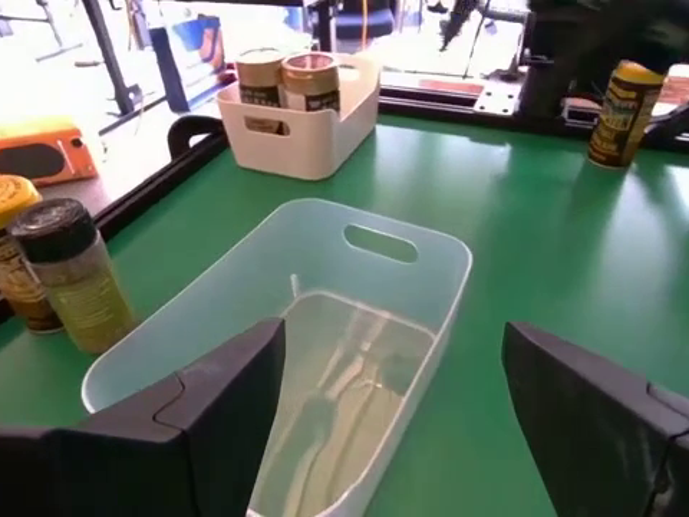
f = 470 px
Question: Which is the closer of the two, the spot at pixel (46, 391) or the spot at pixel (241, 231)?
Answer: The spot at pixel (46, 391) is closest.

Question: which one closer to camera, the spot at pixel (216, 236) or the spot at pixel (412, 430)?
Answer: Should be the spot at pixel (412, 430).

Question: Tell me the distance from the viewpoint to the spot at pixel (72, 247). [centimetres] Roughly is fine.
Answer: The spot at pixel (72, 247) sits about 28 centimetres away.

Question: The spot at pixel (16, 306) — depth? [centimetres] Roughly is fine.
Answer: Somewhere near 33 centimetres.

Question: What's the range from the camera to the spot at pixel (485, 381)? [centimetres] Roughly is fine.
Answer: Looks like 30 centimetres.

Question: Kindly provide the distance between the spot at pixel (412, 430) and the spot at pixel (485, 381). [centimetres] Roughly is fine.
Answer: My estimate is 6 centimetres.

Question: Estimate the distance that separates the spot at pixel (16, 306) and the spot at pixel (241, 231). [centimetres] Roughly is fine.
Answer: Looks like 19 centimetres.

